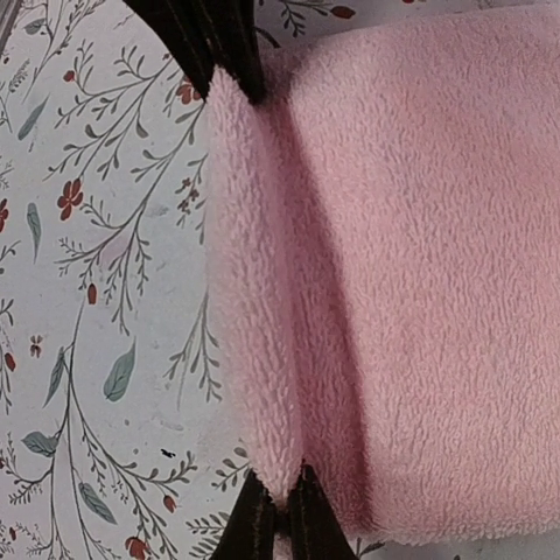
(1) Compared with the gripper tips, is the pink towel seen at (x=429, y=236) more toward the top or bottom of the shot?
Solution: The pink towel seen at (x=429, y=236) is closer to the top edge than the gripper tips.
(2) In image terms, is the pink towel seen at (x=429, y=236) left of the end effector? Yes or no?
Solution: no
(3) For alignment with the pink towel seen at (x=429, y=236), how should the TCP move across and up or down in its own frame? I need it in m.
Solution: It's 0.04 m right and 0.06 m up in the gripper's frame.
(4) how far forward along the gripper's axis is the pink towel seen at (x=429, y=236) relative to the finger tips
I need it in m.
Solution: Around 0.03 m forward.
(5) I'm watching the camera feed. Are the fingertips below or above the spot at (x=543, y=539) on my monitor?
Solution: In the image, the fingertips are above the spot at (x=543, y=539).
